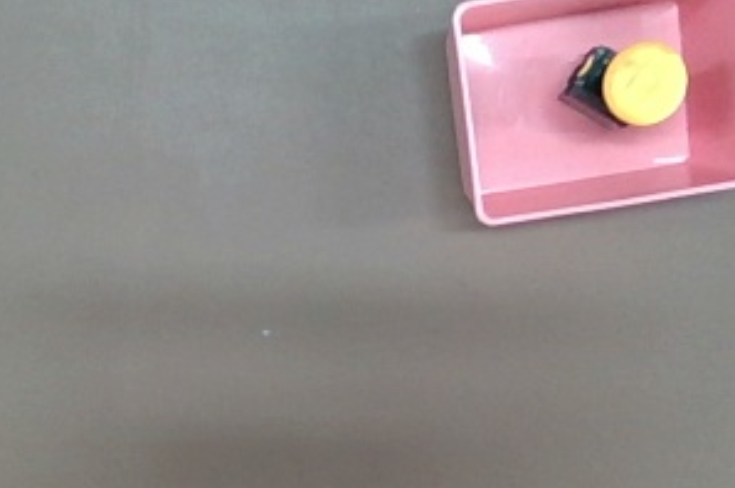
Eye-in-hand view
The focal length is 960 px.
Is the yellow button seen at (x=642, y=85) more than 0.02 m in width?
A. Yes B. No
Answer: A
